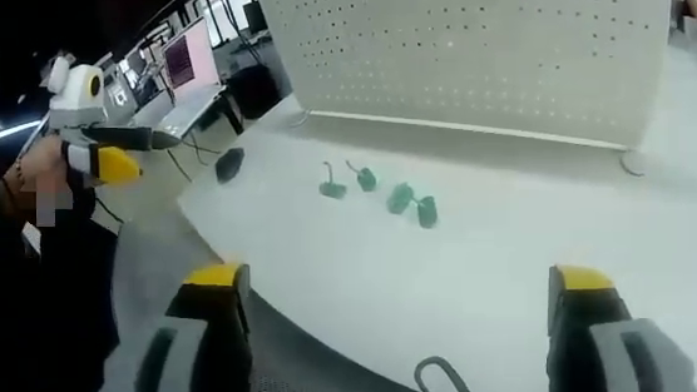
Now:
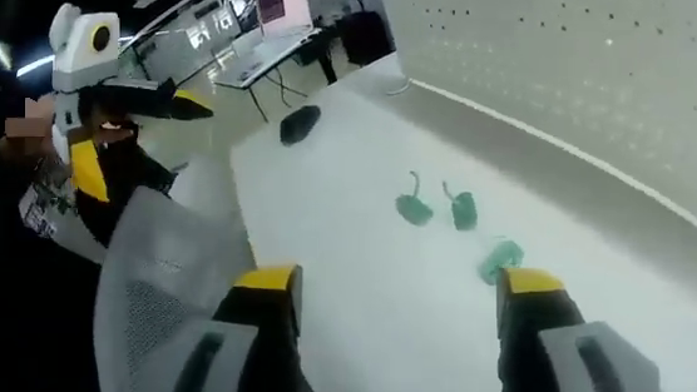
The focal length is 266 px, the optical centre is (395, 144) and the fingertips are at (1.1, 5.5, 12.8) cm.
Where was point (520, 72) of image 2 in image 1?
[402, 80]
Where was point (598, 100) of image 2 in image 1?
[473, 85]
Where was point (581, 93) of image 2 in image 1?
[457, 84]
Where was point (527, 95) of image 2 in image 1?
[410, 98]
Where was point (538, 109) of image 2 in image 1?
[423, 105]
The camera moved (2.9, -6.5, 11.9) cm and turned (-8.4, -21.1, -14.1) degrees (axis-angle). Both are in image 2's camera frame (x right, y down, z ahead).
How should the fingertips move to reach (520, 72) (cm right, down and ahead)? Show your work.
In image 1: (402, 80)
Lens distortion: too large to triangulate
Depth by eye: about 28.8 cm
Right of the camera: about 15.1 cm
Down from the camera: about -8.7 cm
Offset = (right, down, depth) - fingertips = (15.1, -8.7, 28.8) - (1.1, 5.5, 12.8) = (14.0, -14.2, 16.0) cm
Between the fingers? no
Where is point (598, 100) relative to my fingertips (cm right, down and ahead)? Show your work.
In image 1: (473, 85)
Lens distortion: too large to triangulate
Depth by eye: about 21.5 cm
Right of the camera: about 21.1 cm
Down from the camera: about -4.5 cm
Offset = (right, down, depth) - fingertips = (21.1, -4.5, 21.5) - (1.1, 5.5, 12.8) = (20.0, -10.0, 8.7) cm
Between the fingers? no
